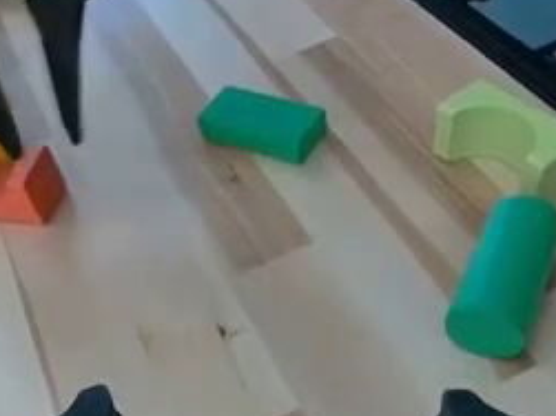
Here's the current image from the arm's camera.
Tip to tip, the green cylinder at [495, 306] measures about 6.7 centimeters.
The span of the green cylinder at [495, 306] from edge to edge is 2.8 centimeters.
